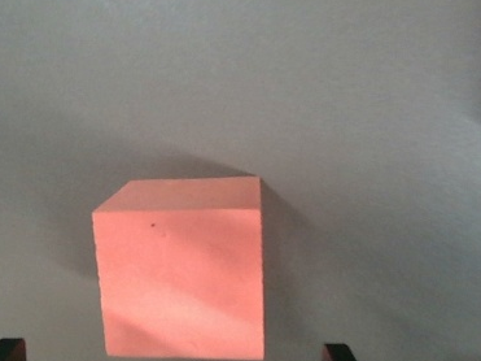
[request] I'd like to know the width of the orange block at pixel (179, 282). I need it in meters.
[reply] 0.061 m, roughly.
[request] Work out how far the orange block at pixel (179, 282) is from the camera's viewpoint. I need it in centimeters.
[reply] Around 18.6 cm.
